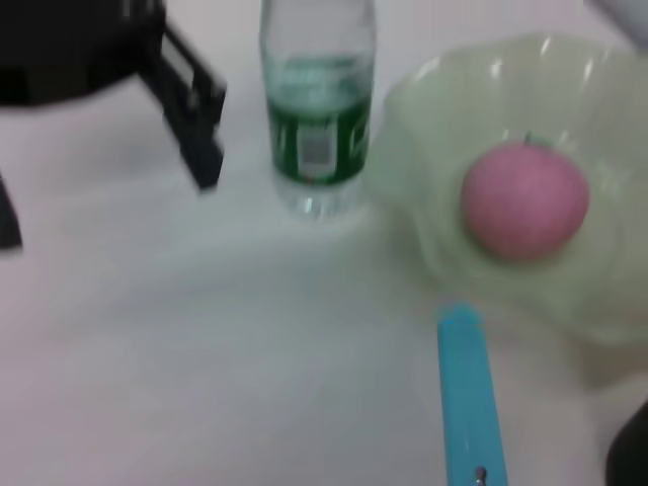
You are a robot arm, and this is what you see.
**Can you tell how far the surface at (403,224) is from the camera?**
38 centimetres

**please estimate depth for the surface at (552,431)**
30 centimetres

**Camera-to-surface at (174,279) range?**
35 centimetres

